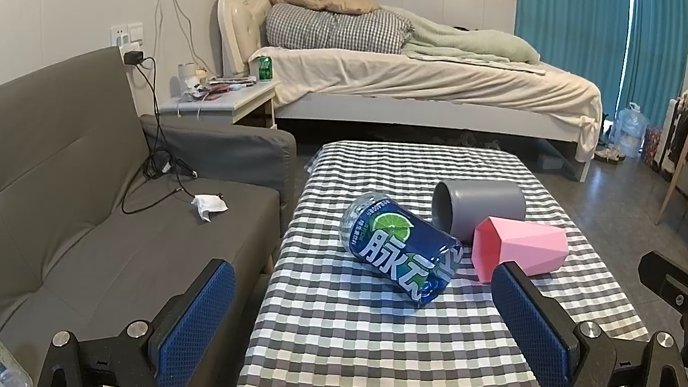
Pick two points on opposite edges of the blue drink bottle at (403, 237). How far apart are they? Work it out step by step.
Actual size: about 6.2 cm
Endpoints: (377, 271), (419, 218)
Size in the image = sqrt((419 - 377)^2 + (271 - 218)^2) = 68 px
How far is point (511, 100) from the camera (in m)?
1.453
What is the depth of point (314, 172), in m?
0.514
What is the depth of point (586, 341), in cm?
5.8
